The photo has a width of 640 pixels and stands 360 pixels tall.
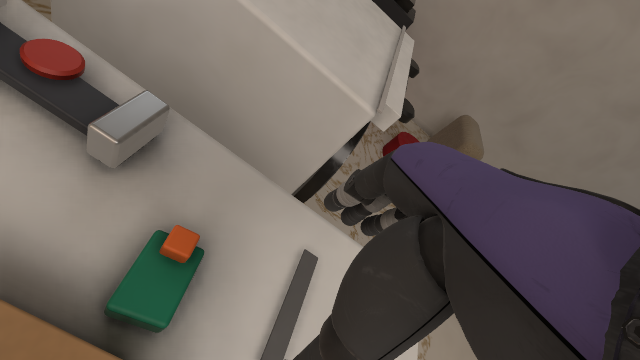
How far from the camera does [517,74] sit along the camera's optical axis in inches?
90.15

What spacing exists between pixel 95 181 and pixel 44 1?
5.317 ft

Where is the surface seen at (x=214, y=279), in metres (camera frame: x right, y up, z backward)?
(-0.071, -0.067, -0.199)

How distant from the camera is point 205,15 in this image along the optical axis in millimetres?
564

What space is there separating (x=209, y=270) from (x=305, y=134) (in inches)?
20.01

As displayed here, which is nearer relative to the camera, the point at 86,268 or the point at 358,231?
the point at 86,268

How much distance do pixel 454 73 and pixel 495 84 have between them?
0.33 metres

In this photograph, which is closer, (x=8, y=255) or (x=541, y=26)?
(x=8, y=255)

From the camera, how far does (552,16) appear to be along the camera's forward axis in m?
2.01

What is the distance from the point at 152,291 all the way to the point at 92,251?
0.05m

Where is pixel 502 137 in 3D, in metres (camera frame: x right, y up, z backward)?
(1.638, 0.381, -2.642)

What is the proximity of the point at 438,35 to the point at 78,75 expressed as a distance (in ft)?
8.40

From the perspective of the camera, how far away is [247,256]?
22.0 cm

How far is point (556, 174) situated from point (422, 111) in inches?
54.07

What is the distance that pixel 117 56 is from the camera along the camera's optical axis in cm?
68.9

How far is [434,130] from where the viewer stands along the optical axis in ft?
9.14

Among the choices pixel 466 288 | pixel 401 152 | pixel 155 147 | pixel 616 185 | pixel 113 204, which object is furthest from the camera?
pixel 616 185

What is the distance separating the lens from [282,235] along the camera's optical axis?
0.25 m

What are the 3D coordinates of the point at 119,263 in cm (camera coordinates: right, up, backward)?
(-11.8, -4.9, -17.3)

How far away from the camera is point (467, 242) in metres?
0.07

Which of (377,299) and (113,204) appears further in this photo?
(113,204)

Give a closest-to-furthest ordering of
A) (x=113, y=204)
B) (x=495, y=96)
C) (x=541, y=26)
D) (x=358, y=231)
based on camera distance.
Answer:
(x=113, y=204) → (x=358, y=231) → (x=541, y=26) → (x=495, y=96)

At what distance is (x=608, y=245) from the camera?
0.161ft
